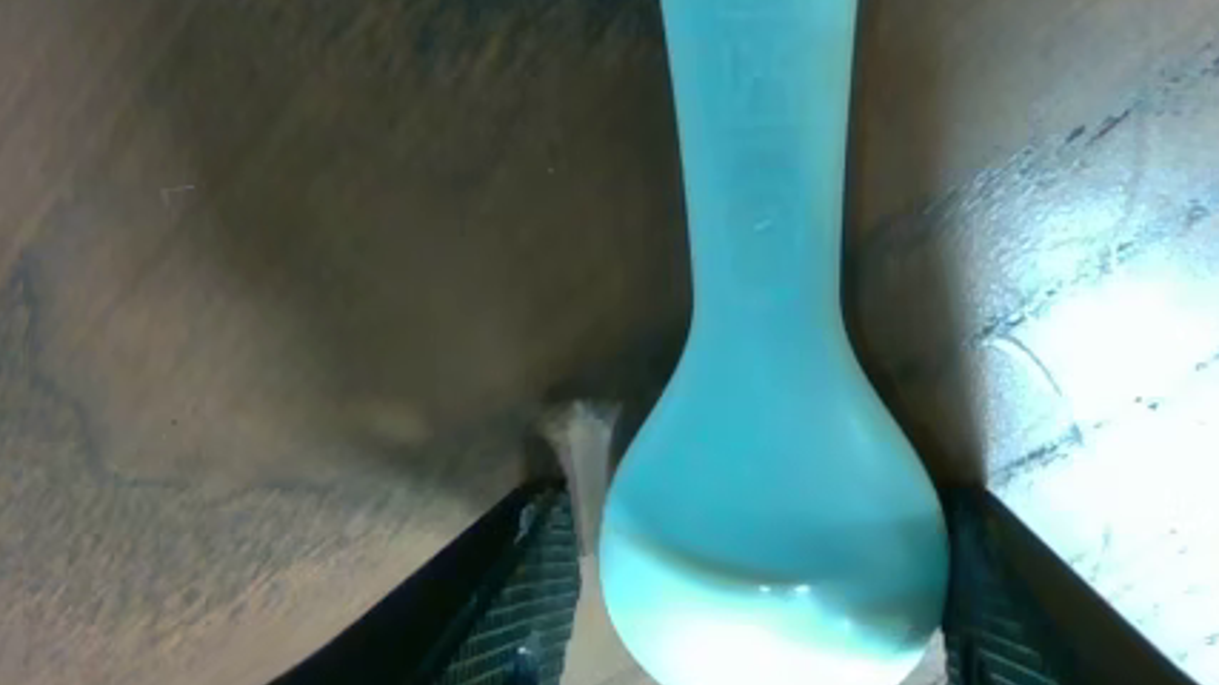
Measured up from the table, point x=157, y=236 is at 0.0 cm.
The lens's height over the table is 7.0 cm.
